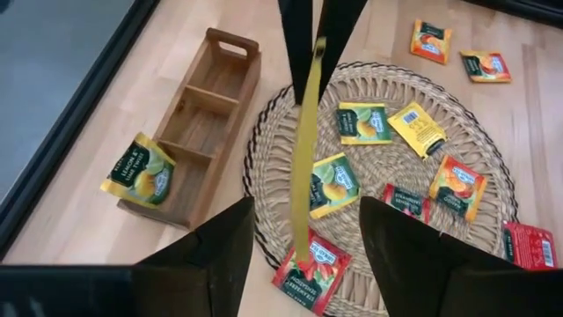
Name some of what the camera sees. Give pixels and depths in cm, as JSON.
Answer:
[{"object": "yellow-green sachet", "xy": [139, 172], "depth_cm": 29.8}]

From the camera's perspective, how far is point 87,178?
345mm

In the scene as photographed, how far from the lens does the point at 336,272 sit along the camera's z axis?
33.1 centimetres

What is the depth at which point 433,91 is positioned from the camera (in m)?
0.446

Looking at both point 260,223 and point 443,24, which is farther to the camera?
point 443,24

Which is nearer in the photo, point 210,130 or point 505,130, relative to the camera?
point 210,130

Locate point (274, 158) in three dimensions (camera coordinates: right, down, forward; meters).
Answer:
(-0.013, -0.004, 0.379)

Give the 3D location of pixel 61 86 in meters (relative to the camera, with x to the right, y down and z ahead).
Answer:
(-1.017, -0.340, 1.286)

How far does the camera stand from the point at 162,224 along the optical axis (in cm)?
33.5

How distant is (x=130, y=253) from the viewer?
1.053 ft

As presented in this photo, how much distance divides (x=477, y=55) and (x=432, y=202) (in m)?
0.295

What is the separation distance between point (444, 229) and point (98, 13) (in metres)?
1.800

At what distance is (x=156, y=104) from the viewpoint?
1.282ft

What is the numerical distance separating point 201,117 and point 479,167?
1.311 feet

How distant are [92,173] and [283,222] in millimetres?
242

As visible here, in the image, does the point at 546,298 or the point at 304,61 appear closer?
the point at 546,298

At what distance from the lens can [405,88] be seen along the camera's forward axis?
44.1 cm

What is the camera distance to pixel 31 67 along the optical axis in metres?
1.304
